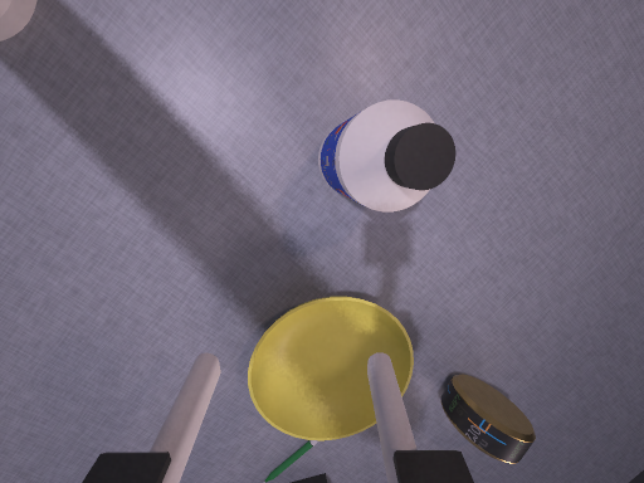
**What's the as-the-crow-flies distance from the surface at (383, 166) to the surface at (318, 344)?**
~22 centimetres.

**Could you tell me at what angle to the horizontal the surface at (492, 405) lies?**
~90°.

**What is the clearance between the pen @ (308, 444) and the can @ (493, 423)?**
~15 centimetres.

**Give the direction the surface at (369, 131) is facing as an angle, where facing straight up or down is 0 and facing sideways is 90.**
~55°.

